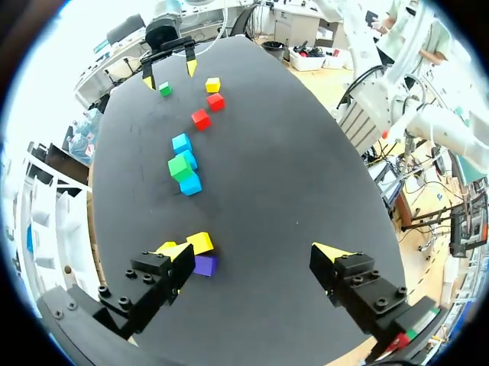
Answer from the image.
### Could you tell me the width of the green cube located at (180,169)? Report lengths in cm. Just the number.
3.5

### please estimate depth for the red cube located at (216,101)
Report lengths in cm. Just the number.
31.8

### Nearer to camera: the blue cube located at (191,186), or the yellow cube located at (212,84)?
blue cube

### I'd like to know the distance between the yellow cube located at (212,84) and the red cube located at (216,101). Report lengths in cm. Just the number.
7.5

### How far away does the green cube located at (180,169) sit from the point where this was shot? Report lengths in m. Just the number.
0.237

